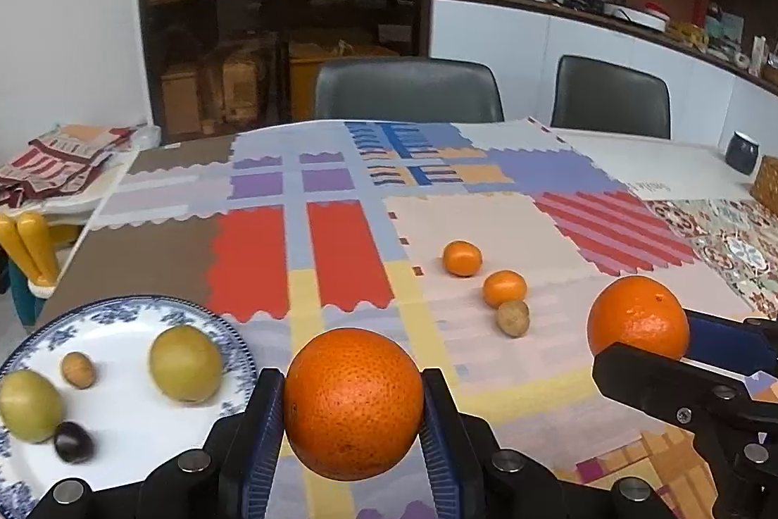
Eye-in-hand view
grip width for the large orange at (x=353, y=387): 3.4 cm
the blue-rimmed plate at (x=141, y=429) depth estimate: 24.4 cm
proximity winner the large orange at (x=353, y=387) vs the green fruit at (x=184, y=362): the large orange
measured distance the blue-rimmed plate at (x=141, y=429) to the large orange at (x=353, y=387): 21.6 cm
